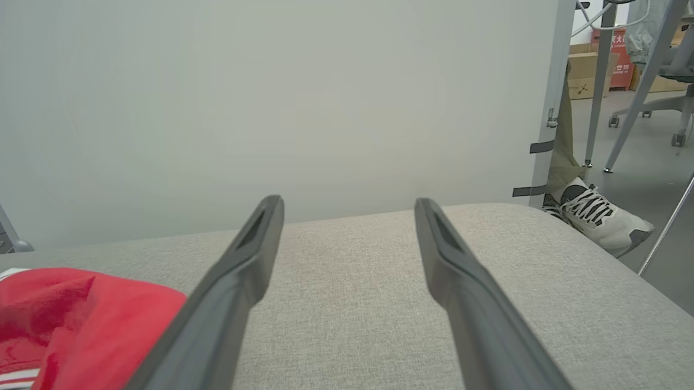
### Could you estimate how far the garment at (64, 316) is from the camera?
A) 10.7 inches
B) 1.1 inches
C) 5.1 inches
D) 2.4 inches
A)

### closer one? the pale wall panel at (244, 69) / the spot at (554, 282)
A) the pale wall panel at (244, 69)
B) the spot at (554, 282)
B)

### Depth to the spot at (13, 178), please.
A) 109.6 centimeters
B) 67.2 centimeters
B)

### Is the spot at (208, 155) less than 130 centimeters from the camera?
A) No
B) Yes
B)

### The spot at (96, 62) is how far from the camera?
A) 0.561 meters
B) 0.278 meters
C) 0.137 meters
A)

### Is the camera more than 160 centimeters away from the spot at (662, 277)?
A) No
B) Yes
A)

